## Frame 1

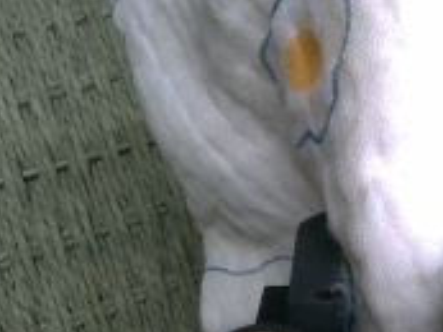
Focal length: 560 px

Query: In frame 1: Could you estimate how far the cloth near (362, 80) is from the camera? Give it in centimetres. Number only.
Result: 7.9
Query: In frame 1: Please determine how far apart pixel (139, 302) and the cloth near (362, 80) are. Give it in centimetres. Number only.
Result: 13.5
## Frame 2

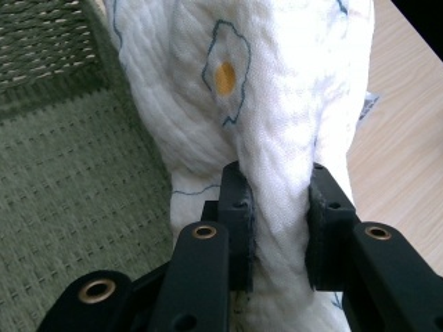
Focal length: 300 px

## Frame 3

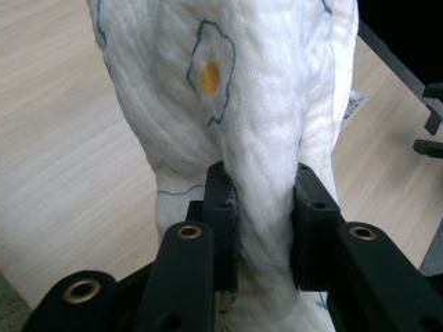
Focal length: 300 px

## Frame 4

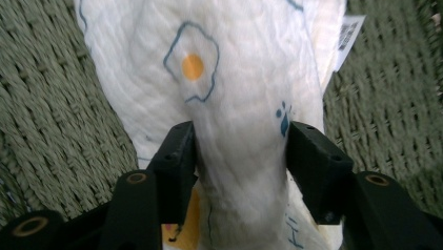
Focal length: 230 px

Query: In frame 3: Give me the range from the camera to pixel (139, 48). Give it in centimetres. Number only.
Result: 10.0
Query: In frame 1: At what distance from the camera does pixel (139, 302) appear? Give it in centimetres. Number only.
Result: 19.2
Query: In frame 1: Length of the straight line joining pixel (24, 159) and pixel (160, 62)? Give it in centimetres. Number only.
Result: 10.1
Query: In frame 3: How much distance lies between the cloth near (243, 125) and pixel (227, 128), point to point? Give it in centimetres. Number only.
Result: 0.5
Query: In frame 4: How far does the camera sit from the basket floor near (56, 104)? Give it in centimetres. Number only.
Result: 12.2
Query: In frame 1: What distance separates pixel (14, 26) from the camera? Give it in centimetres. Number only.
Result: 21.0
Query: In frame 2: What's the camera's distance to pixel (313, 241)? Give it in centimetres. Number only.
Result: 8.1
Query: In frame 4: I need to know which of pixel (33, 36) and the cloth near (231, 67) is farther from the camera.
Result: pixel (33, 36)
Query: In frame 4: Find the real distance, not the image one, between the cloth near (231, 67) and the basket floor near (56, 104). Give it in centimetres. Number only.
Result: 10.1
